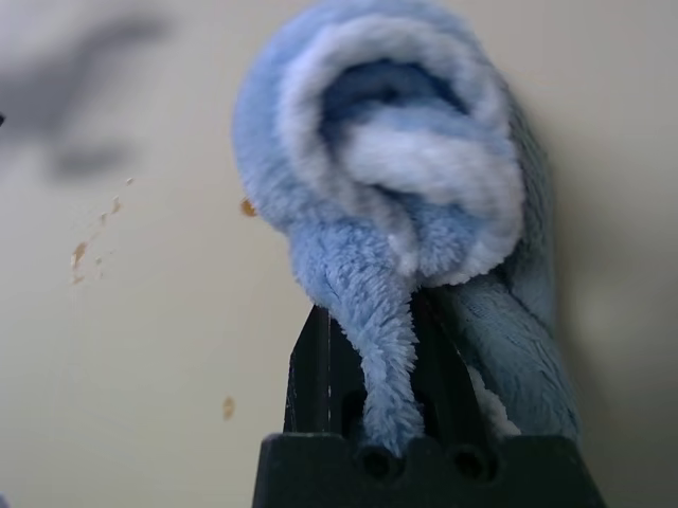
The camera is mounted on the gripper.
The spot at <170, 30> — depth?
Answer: 0.241 m
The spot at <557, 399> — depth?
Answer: 0.100 m
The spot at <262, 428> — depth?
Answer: 0.149 m
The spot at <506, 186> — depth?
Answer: 0.085 m
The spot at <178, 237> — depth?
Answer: 0.194 m
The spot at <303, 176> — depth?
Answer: 0.085 m
